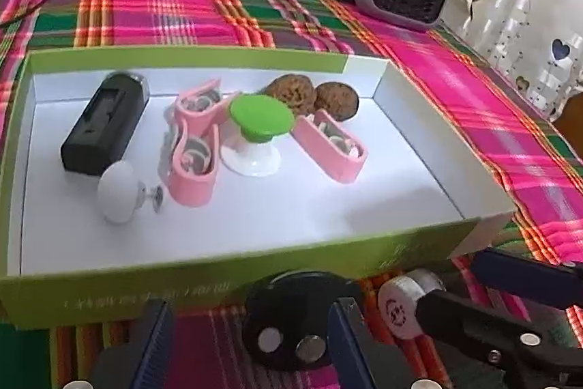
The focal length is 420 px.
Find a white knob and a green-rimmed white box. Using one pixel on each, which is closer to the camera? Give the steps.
White knob: at (119, 193), depth ≈ 16.5 cm
Green-rimmed white box: at (183, 278), depth ≈ 13.6 cm
Comparison: 13.6 < 16.5
Answer: green-rimmed white box
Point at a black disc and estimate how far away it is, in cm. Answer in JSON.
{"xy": [295, 329], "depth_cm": 14.0}
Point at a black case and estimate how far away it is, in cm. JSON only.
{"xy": [104, 125], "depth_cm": 18.7}
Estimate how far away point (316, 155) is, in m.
0.233
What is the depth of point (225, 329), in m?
0.156
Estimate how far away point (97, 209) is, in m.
0.179
